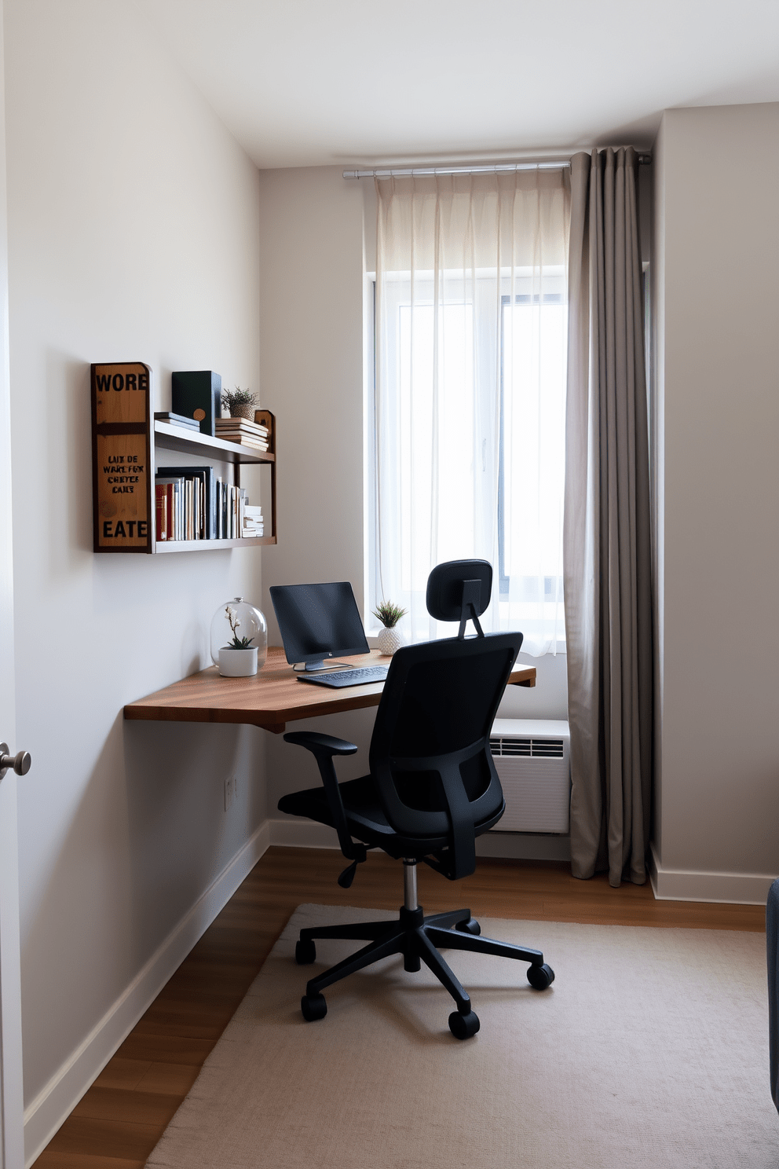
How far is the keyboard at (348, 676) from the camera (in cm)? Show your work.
Endpoints: (298, 680), (388, 672)
Actual size ≈ 28.7 cm
Apparent size = √((388 − 298)² + (680 − 672)²) = 90 px
Focal length ≈ 870 px
Depth = focal length × actual size ÷ apparent size = 870 × 28.7 ÷ 90 = 277.4 cm
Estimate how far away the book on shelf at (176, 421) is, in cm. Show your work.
Endpoints: (153, 413), (199, 426)
Actual size ≈ 13.1 cm
Apparent size = √((199 − 153)² + (426 − 413)²) = 48 px
Depth = focal length × actual size ÷ apparent size = 870 × 13.1 ÷ 48 = 237.4 cm
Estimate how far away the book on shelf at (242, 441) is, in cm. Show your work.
Endpoints: (217, 433), (268, 448)
Actual size ≈ 17.7 cm
Apparent size = √((268 − 217)² + (448 − 433)²) = 53 px
Depth = focal length × actual size ÷ apparent size = 870 × 17.7 ÷ 53 = 290.5 cm
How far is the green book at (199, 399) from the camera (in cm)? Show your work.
Endpoints: (208, 370), (208, 435)
Actual size ≈ 19.6 cm
Apparent size = 435 − 370 = 65 px
Depth = focal length × actual size ÷ apparent size = 870 × 19.6 ÷ 65 = 262.3 cm
